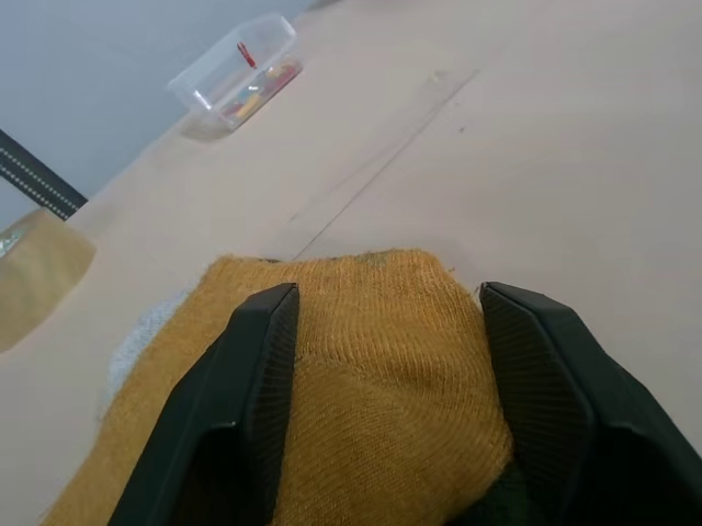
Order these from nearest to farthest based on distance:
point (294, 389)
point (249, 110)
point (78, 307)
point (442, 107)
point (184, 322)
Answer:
point (294, 389), point (184, 322), point (442, 107), point (78, 307), point (249, 110)

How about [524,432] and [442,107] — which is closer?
[524,432]

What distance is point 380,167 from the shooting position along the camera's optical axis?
7.66 inches

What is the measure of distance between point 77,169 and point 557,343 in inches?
28.59

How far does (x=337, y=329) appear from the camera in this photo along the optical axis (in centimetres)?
10.1

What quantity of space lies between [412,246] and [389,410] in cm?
7.1

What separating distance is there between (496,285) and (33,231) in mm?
323

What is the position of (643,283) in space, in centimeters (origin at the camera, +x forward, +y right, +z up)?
(9.2, 6.3, -0.4)

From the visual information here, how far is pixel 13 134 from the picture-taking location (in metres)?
0.578

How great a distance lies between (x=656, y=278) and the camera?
0.092m

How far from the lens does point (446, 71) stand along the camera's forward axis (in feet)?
0.732

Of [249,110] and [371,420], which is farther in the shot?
[249,110]

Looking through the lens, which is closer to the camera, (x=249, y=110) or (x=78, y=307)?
(x=78, y=307)

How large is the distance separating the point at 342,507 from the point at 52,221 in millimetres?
326

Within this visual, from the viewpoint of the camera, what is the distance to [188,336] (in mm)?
124

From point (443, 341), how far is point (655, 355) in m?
0.039

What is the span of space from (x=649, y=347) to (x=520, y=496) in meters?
0.038

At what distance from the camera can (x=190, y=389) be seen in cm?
6.6

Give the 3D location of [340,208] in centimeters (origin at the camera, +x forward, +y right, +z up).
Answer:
(18.9, -0.5, 2.5)

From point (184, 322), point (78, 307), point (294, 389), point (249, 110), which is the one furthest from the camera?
point (249, 110)

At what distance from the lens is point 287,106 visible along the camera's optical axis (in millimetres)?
336

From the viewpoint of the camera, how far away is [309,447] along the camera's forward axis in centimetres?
7.9

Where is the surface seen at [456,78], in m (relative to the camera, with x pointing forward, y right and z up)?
(0.213, 0.052, 0.093)
